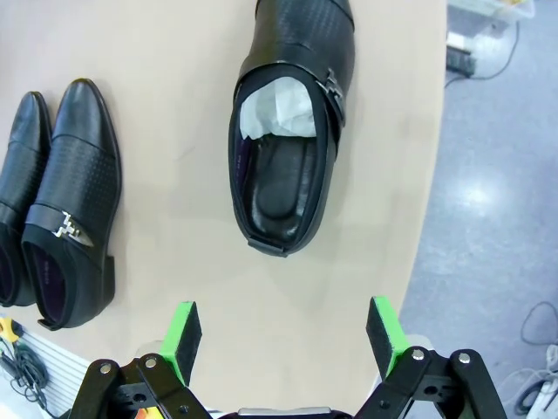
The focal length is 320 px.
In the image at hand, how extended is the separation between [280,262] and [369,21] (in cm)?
24.4

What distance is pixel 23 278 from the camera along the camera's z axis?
0.932ft

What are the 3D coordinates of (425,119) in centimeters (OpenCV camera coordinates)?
(13.1, -8.6, 25.5)

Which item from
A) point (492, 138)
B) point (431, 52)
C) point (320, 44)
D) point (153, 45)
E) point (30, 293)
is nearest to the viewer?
point (320, 44)

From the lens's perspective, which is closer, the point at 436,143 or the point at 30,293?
the point at 436,143

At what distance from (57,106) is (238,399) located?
0.437 meters

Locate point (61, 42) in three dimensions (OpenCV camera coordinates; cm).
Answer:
(-28.0, -22.2, 29.3)

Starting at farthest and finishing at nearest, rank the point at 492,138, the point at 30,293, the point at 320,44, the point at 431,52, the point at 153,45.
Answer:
the point at 492,138 > the point at 30,293 > the point at 153,45 > the point at 431,52 > the point at 320,44

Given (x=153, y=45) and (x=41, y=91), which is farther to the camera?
(x=41, y=91)

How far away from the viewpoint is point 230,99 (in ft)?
0.918

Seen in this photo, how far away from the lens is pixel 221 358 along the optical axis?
0.345 metres

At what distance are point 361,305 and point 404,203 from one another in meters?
0.109

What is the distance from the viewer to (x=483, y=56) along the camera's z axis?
0.955 m

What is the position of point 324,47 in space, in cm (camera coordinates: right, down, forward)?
(3.2, -11.9, 20.1)

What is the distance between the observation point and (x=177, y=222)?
31.5 centimetres

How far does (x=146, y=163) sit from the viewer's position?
0.307 m

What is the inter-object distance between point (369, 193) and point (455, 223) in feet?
3.383

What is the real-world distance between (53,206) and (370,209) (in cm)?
30.3

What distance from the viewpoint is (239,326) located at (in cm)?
33.1

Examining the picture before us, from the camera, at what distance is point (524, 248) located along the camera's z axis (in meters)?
1.068

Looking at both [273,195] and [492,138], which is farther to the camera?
[492,138]

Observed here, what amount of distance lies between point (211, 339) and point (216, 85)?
27.3 cm

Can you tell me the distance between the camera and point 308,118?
0.693ft
